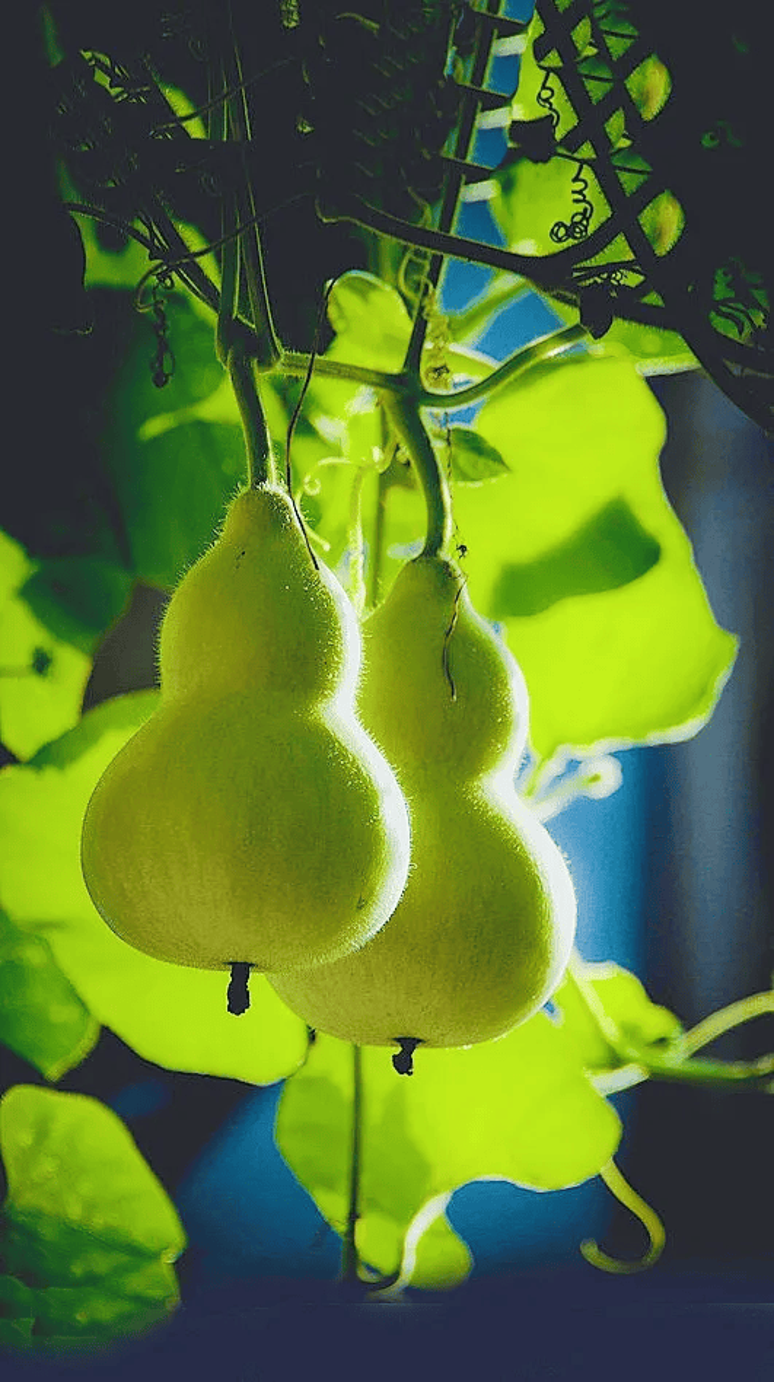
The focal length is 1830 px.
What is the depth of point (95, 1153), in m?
0.670
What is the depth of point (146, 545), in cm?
67.2
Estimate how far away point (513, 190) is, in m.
0.648
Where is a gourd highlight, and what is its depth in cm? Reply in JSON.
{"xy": [252, 768], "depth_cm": 46.9}
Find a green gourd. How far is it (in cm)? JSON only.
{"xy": [459, 840], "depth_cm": 51.2}
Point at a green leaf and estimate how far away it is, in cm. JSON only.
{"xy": [551, 516], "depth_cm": 69.7}
